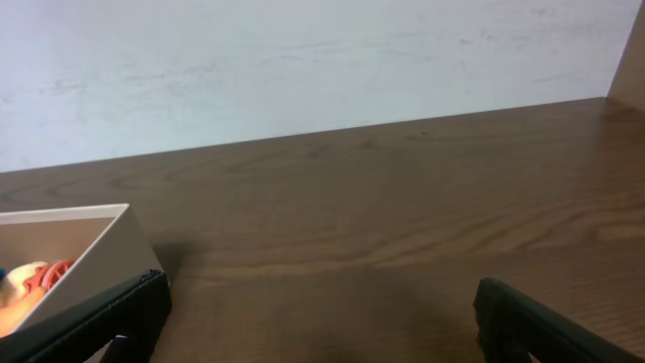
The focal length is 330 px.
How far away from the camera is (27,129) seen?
587mm

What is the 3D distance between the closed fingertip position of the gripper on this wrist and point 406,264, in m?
0.24

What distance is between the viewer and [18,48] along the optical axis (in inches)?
20.46

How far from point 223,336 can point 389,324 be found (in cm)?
13.9

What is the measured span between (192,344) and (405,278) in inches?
7.61

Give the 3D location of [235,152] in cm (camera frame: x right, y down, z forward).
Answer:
(-15.1, -4.9, 58.7)

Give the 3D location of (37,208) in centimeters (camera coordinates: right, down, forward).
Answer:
(-43.1, 4.3, 49.5)

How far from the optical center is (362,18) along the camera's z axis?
524 millimetres

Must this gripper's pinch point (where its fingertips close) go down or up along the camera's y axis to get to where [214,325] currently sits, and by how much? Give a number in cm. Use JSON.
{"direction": "down", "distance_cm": 9.2}

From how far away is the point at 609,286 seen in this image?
269 mm

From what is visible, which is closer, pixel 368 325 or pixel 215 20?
pixel 368 325

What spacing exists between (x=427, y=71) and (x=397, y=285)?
415 mm

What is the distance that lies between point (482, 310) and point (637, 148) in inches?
21.04

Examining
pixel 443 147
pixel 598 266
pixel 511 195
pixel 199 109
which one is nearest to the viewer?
pixel 598 266

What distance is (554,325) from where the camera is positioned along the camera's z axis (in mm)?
66

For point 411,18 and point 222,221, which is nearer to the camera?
point 222,221

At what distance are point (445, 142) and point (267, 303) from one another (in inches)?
15.01

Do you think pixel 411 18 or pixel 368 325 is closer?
pixel 368 325

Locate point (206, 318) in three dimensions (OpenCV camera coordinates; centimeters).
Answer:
(-10.2, 12.4, 29.2)

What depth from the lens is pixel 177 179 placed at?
52.3cm

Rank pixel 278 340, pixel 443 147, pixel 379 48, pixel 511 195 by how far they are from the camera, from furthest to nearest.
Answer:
pixel 379 48, pixel 443 147, pixel 511 195, pixel 278 340

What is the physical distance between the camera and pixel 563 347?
6.2cm

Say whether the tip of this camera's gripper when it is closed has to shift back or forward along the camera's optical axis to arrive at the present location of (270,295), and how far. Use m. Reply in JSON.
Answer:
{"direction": "forward", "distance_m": 0.209}

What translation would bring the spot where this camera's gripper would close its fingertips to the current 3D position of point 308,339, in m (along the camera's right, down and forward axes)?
(-0.008, 0.093, 0.168)

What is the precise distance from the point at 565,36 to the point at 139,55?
72.0 cm

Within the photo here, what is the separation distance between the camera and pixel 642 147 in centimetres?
44.5

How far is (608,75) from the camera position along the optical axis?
593mm
